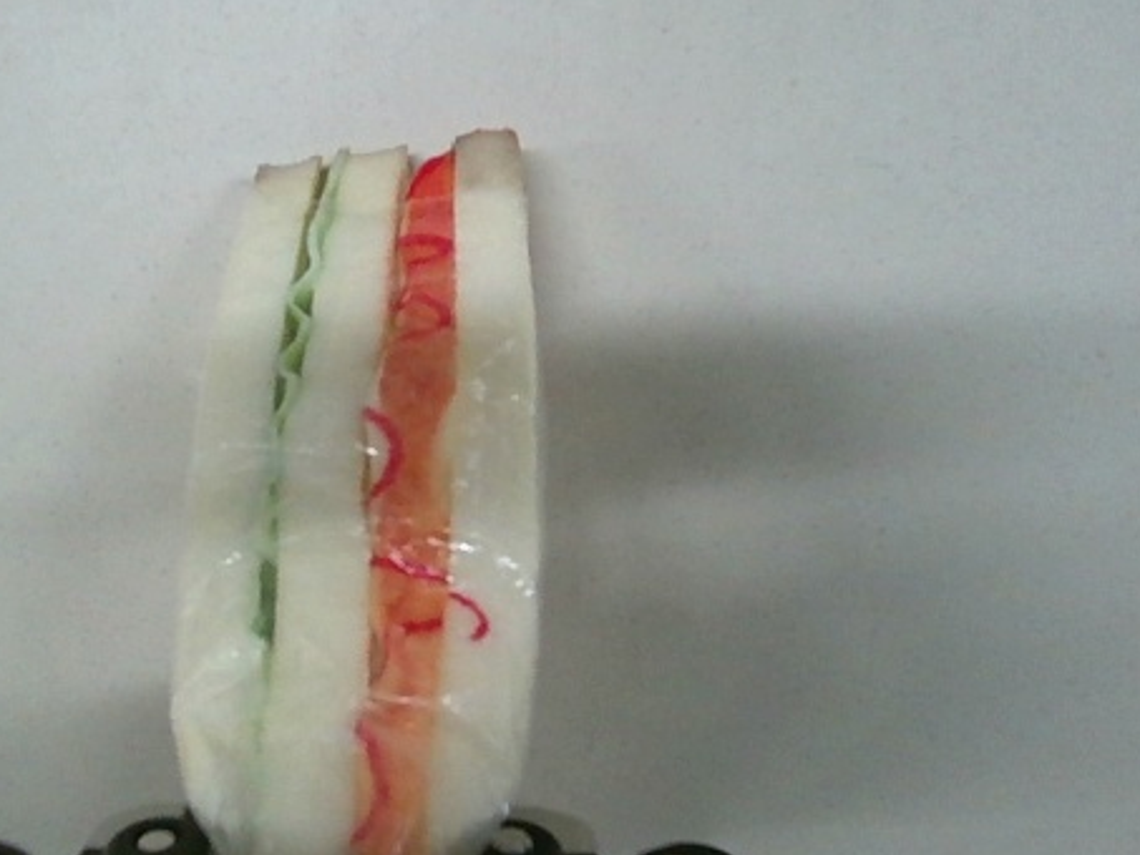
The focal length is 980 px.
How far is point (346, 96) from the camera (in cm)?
17.7
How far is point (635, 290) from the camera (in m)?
0.18
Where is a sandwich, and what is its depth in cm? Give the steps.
Location: (368, 589)
Edges: (181, 578), (538, 592)
Apparent span = √((538 − 181)² + (592 − 578)²) = 357 px
Physical span ≈ 4.5 cm
Distance = focal length × physical span / apparent span = 980 × 4.5 / 357 = 12.4 cm
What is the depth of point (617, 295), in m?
0.18
